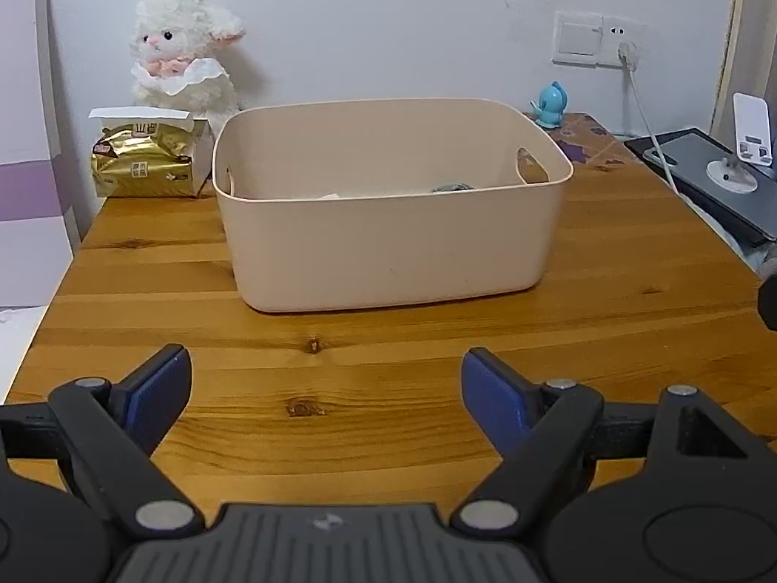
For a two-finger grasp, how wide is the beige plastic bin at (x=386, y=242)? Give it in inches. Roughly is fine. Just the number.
10
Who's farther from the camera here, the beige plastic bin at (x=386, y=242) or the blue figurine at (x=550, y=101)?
blue figurine
